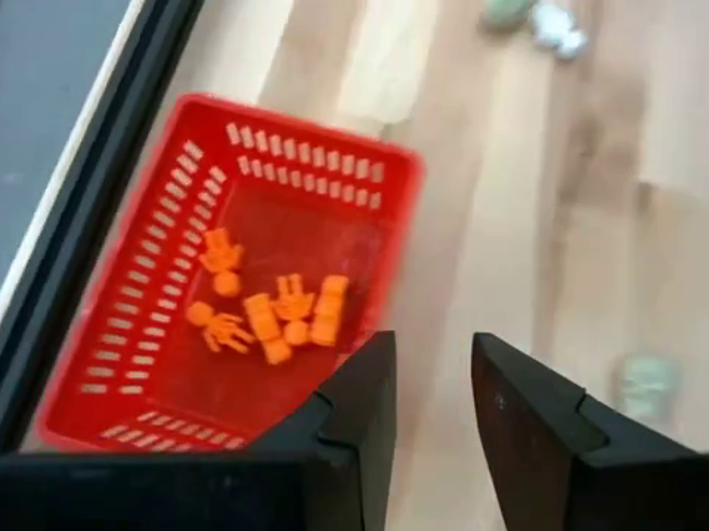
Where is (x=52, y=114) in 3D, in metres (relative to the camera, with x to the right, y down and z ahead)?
(-0.677, -0.341, 1.128)

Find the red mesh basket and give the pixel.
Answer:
(235, 280)

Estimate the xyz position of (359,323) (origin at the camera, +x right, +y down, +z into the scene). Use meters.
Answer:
(0.003, 0.029, 0.240)

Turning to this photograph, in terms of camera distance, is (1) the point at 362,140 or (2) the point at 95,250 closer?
(1) the point at 362,140

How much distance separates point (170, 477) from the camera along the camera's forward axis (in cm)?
3.6

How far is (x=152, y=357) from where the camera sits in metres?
0.236

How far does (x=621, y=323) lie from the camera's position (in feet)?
0.773

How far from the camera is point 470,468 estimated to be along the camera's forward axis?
0.224 metres

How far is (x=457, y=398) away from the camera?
0.232 metres

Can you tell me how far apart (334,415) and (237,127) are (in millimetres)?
183

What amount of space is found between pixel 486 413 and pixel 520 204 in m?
0.185

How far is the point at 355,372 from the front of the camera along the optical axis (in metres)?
0.083

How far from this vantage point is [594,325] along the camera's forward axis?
0.236 meters

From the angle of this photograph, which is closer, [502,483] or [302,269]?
[502,483]

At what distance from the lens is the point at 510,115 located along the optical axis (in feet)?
0.875

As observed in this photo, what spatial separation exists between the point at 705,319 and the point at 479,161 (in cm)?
14.5

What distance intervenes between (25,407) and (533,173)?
0.918ft
